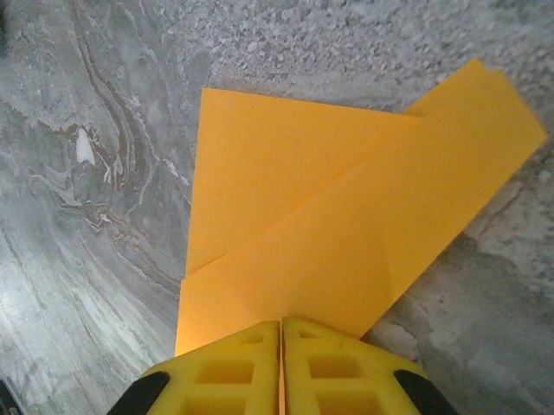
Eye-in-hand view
Query: Check if the spot at column 106, row 355 is closer to camera than the paper plane at column 303, row 217.
A. No
B. Yes
Result: A
Query: Checking: how far is the spot at column 393, row 49 from my camera right now?
A. 67 millimeters
B. 119 millimeters
Result: A
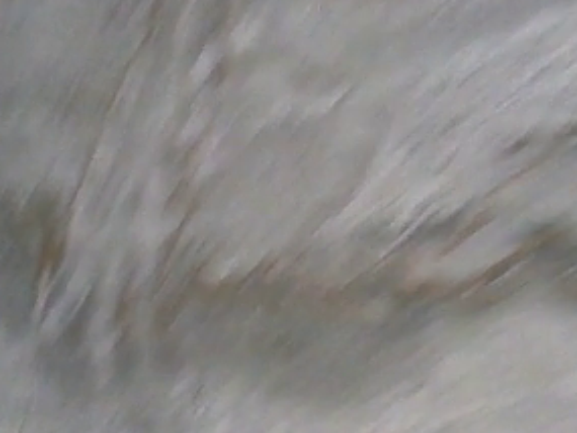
Query: Check if the spot at column 241, row 361 is closer to camera than the spot at column 88, row 75.
A. Yes
B. No
Result: A
Query: Checking: how far is the spot at column 197, row 120 from my camera right now?
A. 508 millimeters
B. 1953 millimeters
C. 996 millimeters
D. 259 millimeters
Result: D
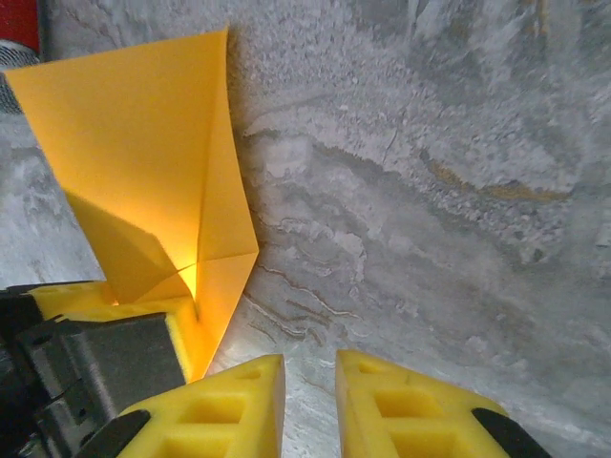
Query: Check if the red cylinder at column 17, row 19 is closer to camera than the spot at column 409, row 327.
A. Yes
B. No
Result: B
Query: Checking: how far is the spot at column 20, row 427 from my camera right now?
A. 122 millimeters
B. 58 millimeters
C. 28 millimeters
D. 13 millimeters
Result: A
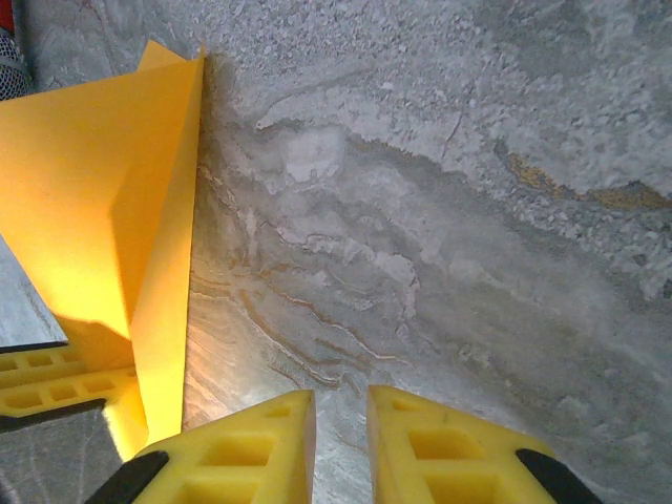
Query: Check if the spot at column 408, row 15 is closer to camera than the spot at column 289, row 161.
A. Yes
B. No
Result: A
Query: Checking: how far is the spot at column 544, row 357 from my camera right now?
A. 163 millimeters
B. 49 millimeters
C. 27 millimeters
D. 89 millimeters
Result: D
